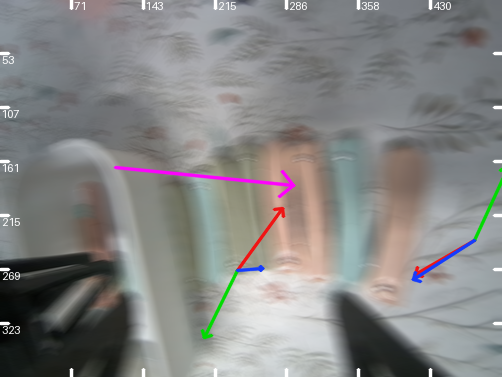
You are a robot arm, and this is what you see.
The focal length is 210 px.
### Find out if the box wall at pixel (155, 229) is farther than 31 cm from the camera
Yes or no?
No

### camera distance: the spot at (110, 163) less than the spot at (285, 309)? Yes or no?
Yes

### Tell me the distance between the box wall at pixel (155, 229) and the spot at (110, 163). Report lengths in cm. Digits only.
6.0

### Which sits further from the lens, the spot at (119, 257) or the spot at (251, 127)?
spot at (119, 257)

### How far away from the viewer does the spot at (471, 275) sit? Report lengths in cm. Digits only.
14.1

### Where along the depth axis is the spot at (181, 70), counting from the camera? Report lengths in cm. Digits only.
19.2

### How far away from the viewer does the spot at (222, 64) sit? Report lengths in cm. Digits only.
17.9

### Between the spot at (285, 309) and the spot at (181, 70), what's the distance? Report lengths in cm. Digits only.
22.1

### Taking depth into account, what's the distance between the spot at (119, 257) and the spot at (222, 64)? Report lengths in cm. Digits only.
22.8

